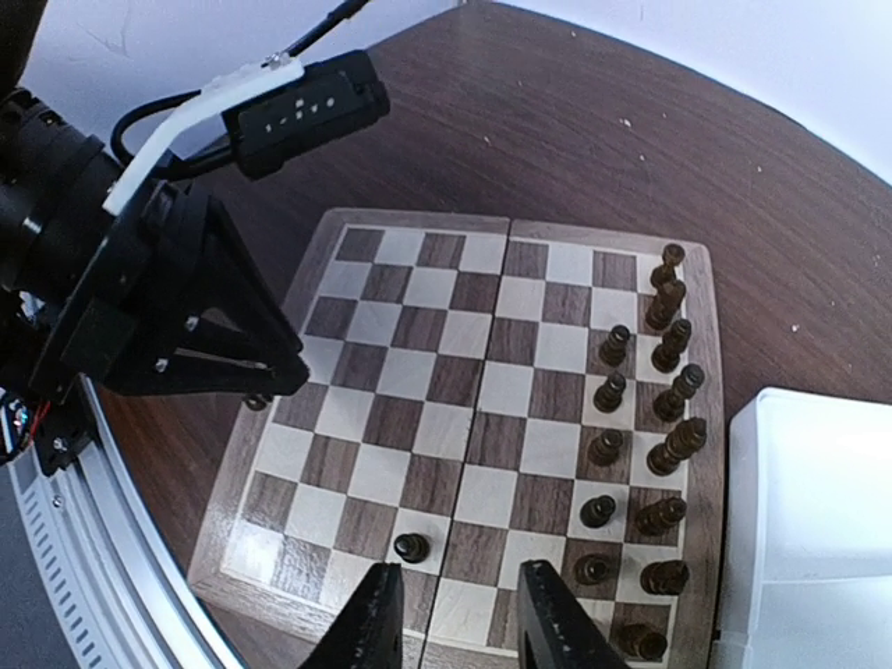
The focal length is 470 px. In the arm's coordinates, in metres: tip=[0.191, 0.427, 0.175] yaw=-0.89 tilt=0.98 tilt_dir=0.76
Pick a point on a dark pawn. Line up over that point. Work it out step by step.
Dark pawn: pixel (666, 354)
Spot straight below the gripper: (492, 592)
Gap right in the picture ≈ 0.104 m
Gap up in the picture ≈ 0.117 m
Picture right, in the arm's axes = (cos(yaw), sin(yaw)) = (cos(-0.89), sin(-0.89)) = (0.629, -0.777)
Picture up, in the arm's axes = (-sin(yaw), cos(yaw)) = (0.777, 0.629)
Move = gap right · picture right + gap up · picture up = 0.104 · (0.629, -0.777) + 0.117 · (0.777, 0.629) = (0.156, -0.007) m
Target = tip + move = (0.191, 0.427) + (0.156, -0.007) = (0.347, 0.420) m
Length of the move = √(0.156² + (-0.007)²) = 0.156 m
Lined up before the move (within 0.02 m)? 0.156 ≥ 0.02, so no
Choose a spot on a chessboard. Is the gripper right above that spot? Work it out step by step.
Chessboard: pixel (443, 421)
Spot straight below the gripper: (492, 592)
Gap right in the picture ≈ -0.024 m
Gap up in the picture ≈ 0.093 m
Picture right, in the arm's axes = (cos(yaw), sin(yaw)) = (cos(-0.89), sin(-0.89)) = (0.629, -0.777)
Picture up, in the arm's axes = (-sin(yaw), cos(yaw)) = (0.777, 0.629)
Move = gap right · picture right + gap up · picture up = -0.024 · (0.629, -0.777) + 0.093 · (0.777, 0.629) = (0.057, 0.077) m
Target = tip + move = (0.191, 0.427) + (0.057, 0.077) = (0.248, 0.504) m
Length of the move = √(0.057² + 0.077²) = 0.096 m
Lined up (within 0.02 m)? 0.096 ≥ 0.02, so no
